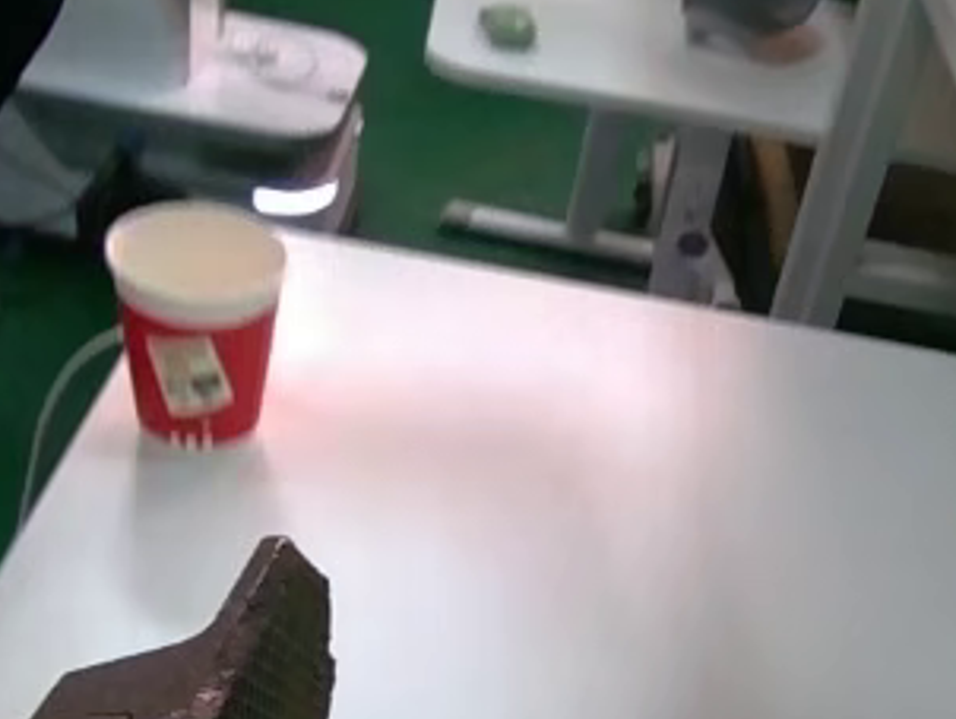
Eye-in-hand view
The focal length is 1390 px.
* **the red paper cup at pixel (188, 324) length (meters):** 0.12
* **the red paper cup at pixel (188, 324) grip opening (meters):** 0.07
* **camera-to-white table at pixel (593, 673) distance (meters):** 0.65
